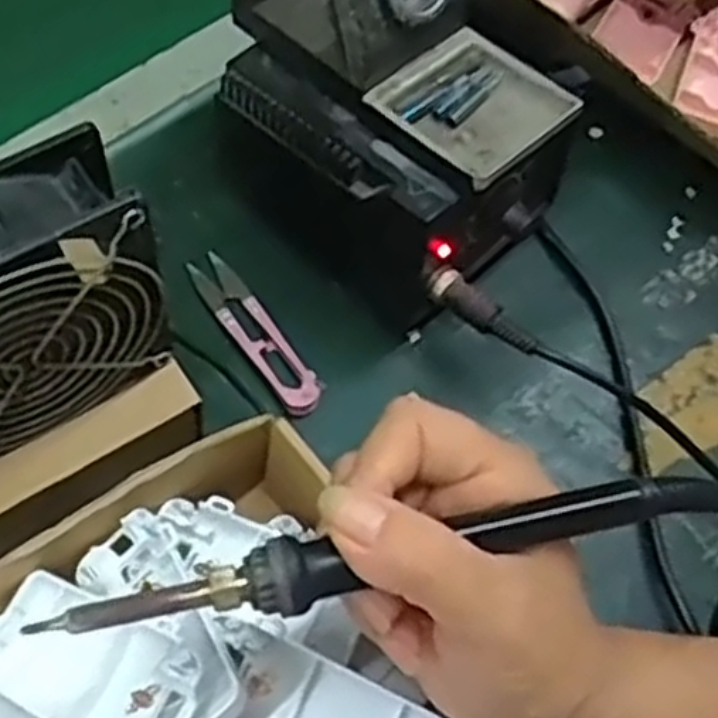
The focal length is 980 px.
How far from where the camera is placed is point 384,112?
0.441m

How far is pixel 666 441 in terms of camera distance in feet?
1.553

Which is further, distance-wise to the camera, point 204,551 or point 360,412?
point 360,412

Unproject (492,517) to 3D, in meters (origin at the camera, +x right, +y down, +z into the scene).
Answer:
(0.038, 0.046, 0.291)

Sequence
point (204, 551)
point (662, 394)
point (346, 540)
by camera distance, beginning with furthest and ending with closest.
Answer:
point (662, 394) > point (204, 551) > point (346, 540)

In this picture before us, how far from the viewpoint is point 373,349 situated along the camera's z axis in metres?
0.513

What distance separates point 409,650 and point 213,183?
30.3 cm

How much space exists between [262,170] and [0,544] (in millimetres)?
240

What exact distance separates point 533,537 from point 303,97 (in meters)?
0.260

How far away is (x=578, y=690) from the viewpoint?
30.3 centimetres

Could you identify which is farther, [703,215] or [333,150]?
[703,215]

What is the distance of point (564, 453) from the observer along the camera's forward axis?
19.32 inches

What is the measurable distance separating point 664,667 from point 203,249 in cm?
31.0

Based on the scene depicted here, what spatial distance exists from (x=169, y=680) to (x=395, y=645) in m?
0.083

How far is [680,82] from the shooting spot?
1.976 feet

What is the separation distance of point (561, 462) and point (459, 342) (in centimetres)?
7.7

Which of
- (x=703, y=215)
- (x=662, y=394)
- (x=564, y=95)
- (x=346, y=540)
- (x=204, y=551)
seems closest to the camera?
(x=346, y=540)

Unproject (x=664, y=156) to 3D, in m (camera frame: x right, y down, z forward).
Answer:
(0.173, -0.116, 0.583)

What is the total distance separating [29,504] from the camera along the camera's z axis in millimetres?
418

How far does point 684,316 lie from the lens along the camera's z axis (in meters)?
0.530

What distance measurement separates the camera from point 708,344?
52.2cm

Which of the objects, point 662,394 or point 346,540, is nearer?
point 346,540

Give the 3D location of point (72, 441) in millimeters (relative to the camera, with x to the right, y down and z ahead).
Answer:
(-126, 36, 422)
